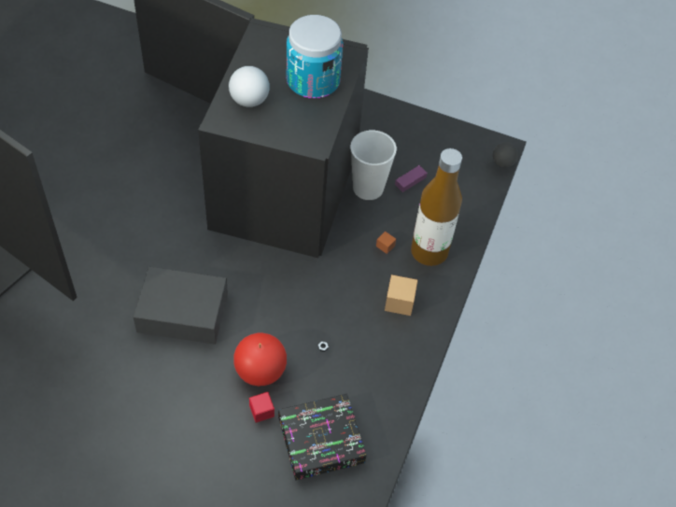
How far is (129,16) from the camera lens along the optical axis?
71.79 inches

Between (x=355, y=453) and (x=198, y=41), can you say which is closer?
(x=355, y=453)

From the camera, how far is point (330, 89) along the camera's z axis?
1398mm

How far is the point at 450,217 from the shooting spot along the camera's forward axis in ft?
4.728

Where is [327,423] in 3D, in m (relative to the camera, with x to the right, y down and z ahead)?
(-0.015, 0.234, 1.352)

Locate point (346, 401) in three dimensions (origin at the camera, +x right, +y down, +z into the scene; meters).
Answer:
(0.012, 0.208, 1.372)

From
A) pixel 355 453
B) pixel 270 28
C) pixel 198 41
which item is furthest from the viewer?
pixel 198 41

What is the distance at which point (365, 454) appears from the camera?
4.363 feet

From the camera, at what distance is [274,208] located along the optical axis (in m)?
1.464

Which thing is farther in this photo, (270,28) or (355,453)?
(270,28)

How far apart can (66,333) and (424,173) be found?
24.71 inches

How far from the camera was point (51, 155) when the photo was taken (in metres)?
1.627

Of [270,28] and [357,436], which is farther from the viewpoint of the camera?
[270,28]

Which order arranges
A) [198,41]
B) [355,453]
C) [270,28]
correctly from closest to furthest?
[355,453] → [270,28] → [198,41]

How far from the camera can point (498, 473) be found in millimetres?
2090

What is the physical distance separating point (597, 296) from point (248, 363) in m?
1.250

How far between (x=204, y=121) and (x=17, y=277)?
1.264ft

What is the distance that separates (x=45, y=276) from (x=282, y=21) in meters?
1.653

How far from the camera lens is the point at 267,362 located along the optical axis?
4.462 feet

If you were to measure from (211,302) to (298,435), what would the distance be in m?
0.239

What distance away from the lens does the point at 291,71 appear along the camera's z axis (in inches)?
54.30

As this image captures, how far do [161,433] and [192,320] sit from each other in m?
0.165

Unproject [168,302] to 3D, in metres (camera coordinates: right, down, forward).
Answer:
(-0.246, 0.072, 1.426)
